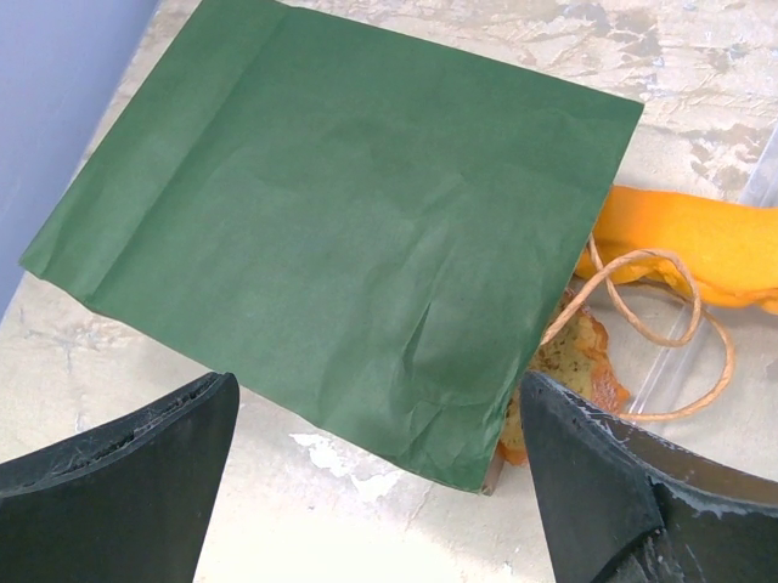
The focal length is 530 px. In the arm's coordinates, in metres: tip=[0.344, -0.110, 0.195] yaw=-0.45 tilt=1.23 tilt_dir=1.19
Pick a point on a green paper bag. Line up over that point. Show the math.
Green paper bag: pixel (325, 213)
Where the gripper would land: (414, 418)
Offset right in the picture ≈ -0.043 m
Offset up in the picture ≈ 0.099 m
Picture right, in the arm's axes = (cos(yaw), sin(yaw)) = (cos(-0.45), sin(-0.45)) = (0.900, -0.435)
Picture up, in the arm's axes = (-sin(yaw), cos(yaw)) = (0.435, 0.900)
Move = offset right * picture right + offset up * picture up = -0.043 * (0.900, -0.435) + 0.099 * (0.435, 0.900) = (0.004, 0.108) m
New position = tip + move = (0.344, -0.110) + (0.004, 0.108) = (0.348, -0.002) m
Length of the move = sqrt(0.004^2 + 0.108^2) = 0.108 m
Already lined up (within 0.02 m)? 0.108 >= 0.02, so no
